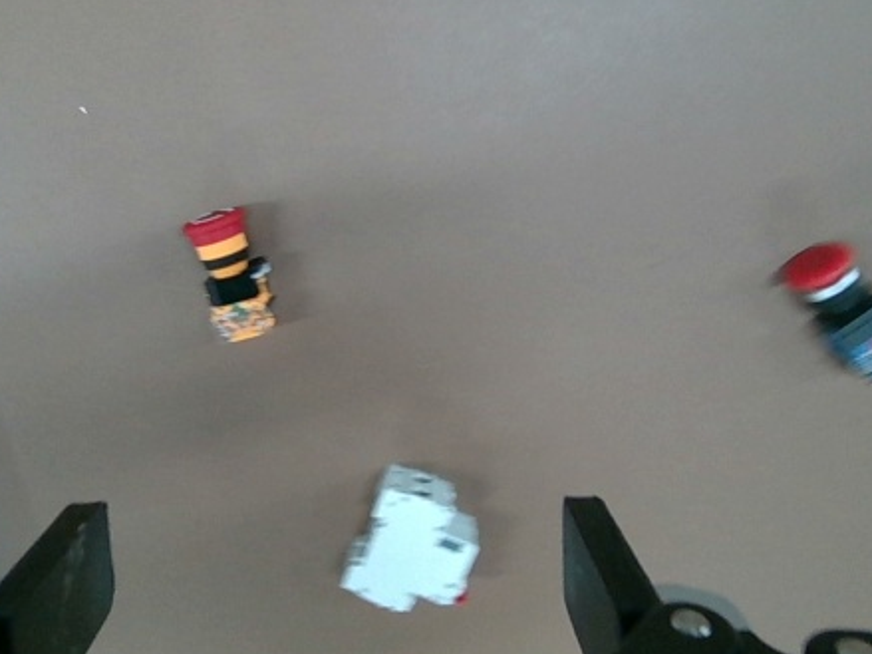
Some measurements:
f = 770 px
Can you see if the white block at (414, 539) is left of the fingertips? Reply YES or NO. NO
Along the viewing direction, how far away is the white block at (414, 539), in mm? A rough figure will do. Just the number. 470
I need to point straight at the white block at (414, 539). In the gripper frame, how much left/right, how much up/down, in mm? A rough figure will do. right: 30, then down: 162
